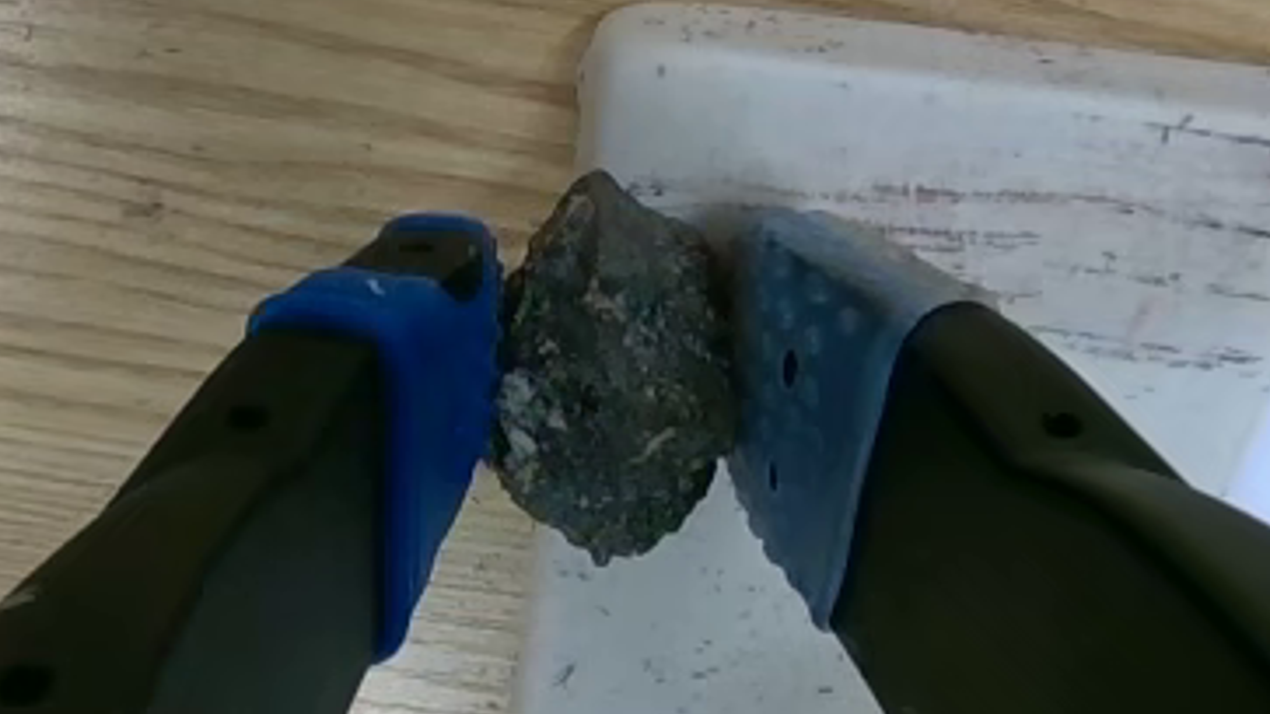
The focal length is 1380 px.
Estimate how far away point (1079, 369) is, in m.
0.115
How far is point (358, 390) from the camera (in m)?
0.106
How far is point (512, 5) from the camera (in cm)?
11.7
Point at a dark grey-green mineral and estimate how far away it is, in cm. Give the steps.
Pixel: (617, 414)
Edges: (526, 508), (702, 238)
Size in the image = √((702 - 526)² + (508 - 238)²) = 322 px
Real size ≈ 3.1 cm
Distance from the camera = focal length · real size / size in the image = 1380 · 3.1 / 322 = 13.3 cm
